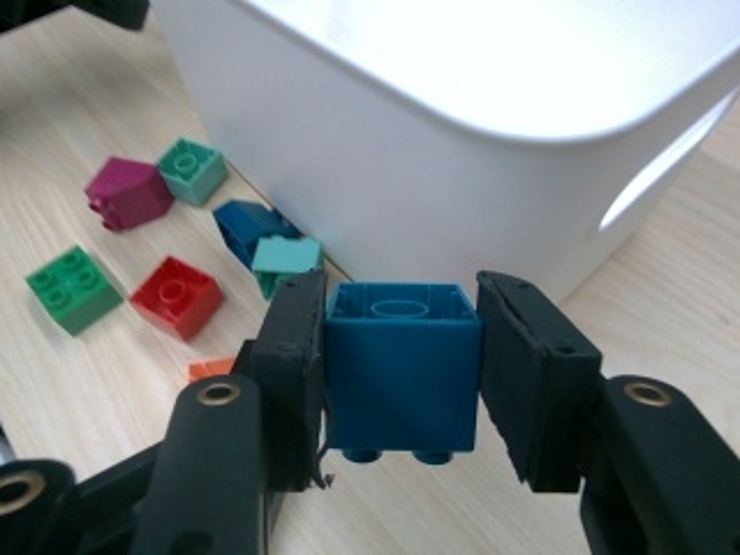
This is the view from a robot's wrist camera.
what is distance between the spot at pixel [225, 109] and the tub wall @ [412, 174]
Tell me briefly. Looks like 13.9 centimeters.
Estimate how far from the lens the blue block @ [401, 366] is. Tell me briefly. Approximately 9.4 centimeters.
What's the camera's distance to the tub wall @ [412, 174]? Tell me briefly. About 15.4 centimeters.
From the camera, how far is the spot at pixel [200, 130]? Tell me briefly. 34.8 centimeters or so.
